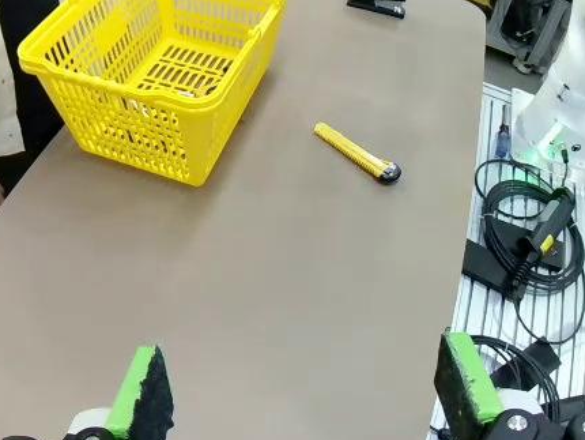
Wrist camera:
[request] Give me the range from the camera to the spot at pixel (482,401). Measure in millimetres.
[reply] about 119 mm
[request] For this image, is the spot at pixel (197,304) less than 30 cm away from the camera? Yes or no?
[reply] no
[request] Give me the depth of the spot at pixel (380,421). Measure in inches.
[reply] about 19.5 in
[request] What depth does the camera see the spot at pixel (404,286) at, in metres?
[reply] about 0.590 m
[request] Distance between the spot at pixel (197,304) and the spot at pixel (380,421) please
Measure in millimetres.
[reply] about 241 mm
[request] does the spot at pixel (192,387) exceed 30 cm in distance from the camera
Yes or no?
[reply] yes
